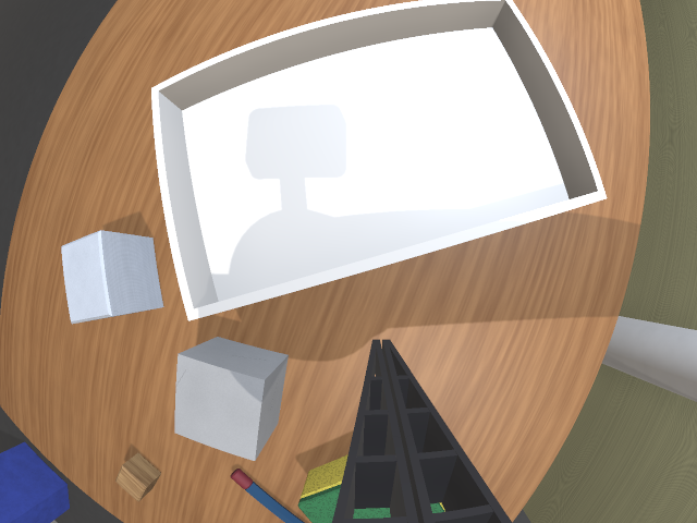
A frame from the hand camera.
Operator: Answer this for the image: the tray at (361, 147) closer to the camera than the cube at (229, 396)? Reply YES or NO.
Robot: NO
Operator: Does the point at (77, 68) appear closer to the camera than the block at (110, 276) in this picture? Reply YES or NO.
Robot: NO
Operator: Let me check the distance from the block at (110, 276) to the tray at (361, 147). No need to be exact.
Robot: Approx. 16 cm
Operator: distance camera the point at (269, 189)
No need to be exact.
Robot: Approx. 19 cm
